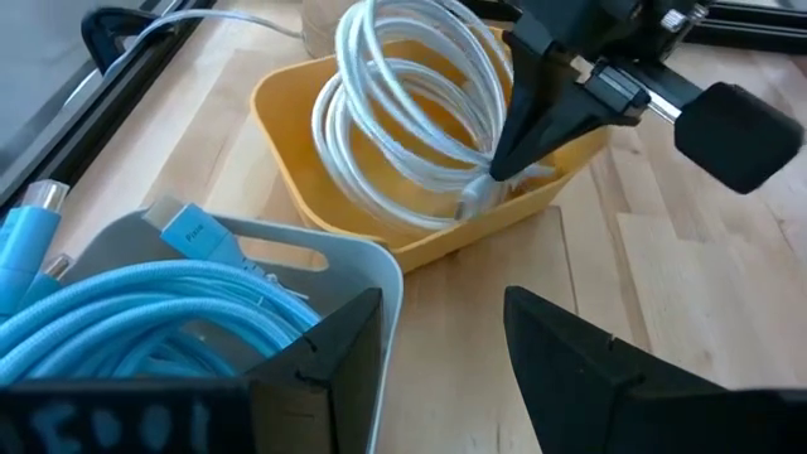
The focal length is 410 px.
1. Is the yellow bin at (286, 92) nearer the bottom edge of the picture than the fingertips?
No
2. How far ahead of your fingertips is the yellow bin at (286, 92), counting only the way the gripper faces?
0.194 meters
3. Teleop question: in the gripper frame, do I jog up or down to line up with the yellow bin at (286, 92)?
Up
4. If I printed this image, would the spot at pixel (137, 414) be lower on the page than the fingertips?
Yes
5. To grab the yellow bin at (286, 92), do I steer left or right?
Left
